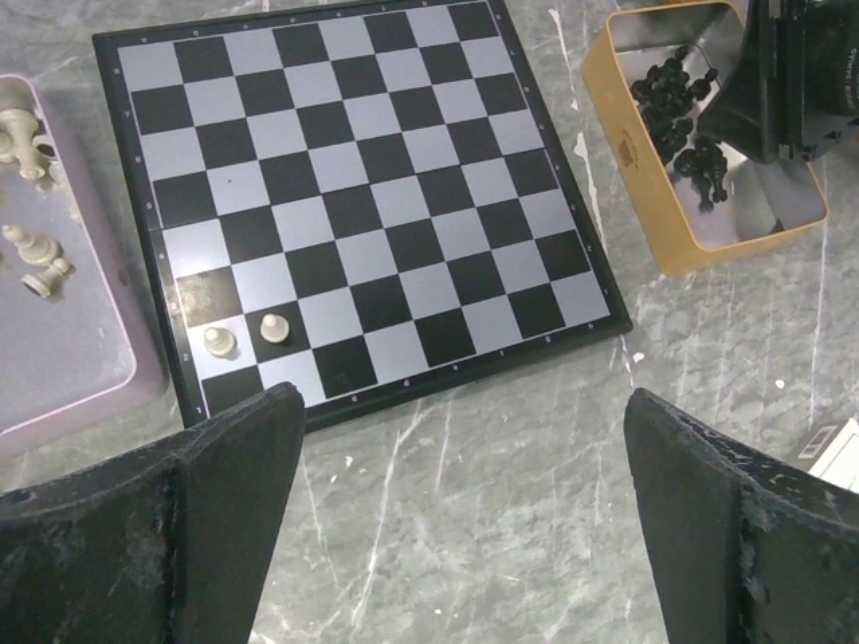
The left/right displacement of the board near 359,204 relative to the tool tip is 78mm left.
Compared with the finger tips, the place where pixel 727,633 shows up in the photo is lower.
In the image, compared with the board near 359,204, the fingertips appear lower.
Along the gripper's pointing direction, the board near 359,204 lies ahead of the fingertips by 215mm.
